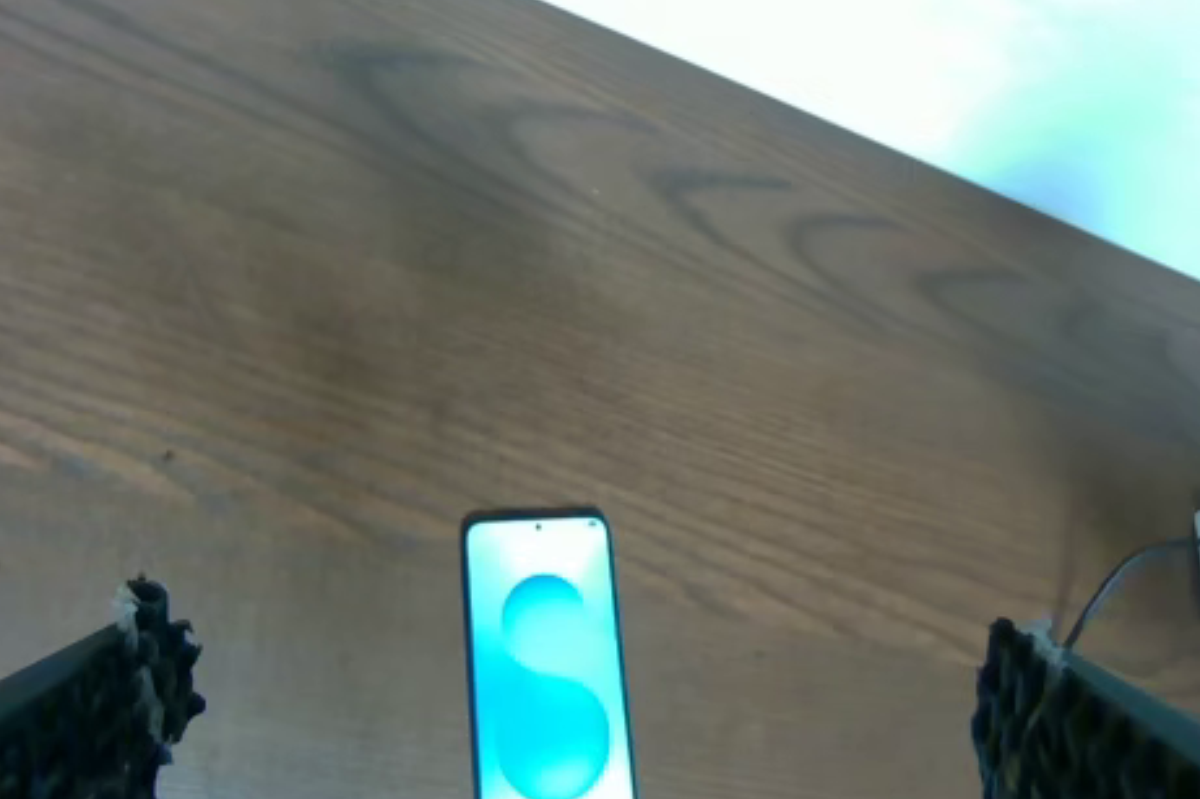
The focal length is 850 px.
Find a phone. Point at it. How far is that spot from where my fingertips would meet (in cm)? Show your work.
Where the fingertips would meet: pixel (581, 679), depth ≈ 9.5 cm
Phone: pixel (540, 586), depth ≈ 40.6 cm
Forward = object depth - fingertip depth = 40.6 - 9.5 = 31.1 cm
Right of the fingertips ≈ -2.3 cm
Down from the fingertips ≈ 6.5 cm
Total distance = √(forward² + right² + down²) = √(31.1² + (-2.3)² + 6.5²) = 31.9 cm
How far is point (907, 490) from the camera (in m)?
0.52
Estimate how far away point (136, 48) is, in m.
0.43
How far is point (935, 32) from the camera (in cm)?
51.3
